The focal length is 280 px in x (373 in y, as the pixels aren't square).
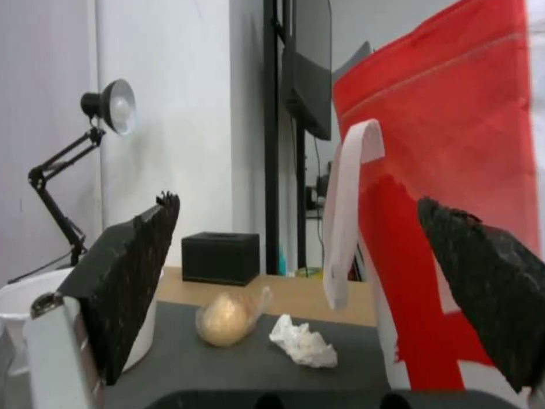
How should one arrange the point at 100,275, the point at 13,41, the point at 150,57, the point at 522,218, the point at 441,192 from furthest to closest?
the point at 13,41 > the point at 150,57 > the point at 441,192 > the point at 522,218 > the point at 100,275

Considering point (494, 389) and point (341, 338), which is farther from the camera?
point (341, 338)

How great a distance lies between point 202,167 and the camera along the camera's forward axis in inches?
37.05

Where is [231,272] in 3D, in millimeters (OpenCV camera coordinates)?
(-113, 141, 777)

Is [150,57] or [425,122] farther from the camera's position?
[150,57]

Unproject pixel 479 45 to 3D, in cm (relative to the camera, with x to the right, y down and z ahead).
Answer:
(12.0, -6.9, 16.3)

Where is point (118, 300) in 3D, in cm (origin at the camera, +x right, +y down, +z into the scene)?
(-4.3, 2.0, 7.9)

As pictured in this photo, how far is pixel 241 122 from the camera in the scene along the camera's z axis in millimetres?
969

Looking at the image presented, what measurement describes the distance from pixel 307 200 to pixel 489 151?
77.27 inches

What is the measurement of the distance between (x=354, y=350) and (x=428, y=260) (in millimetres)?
315

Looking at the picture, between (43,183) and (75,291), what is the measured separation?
106.6cm

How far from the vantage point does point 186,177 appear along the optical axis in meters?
0.962

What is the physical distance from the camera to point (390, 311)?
222 millimetres

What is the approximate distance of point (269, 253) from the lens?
1.023 meters

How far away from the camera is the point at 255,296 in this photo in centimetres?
70.2

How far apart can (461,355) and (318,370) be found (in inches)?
10.76

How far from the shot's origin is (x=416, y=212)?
0.192 meters

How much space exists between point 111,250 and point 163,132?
38.54 inches

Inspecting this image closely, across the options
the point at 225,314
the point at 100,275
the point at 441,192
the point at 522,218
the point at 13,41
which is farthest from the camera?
the point at 13,41

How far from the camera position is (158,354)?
0.465 meters

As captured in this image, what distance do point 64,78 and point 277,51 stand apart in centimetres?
80.6

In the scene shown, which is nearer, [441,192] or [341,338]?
[441,192]

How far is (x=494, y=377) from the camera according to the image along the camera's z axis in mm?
157
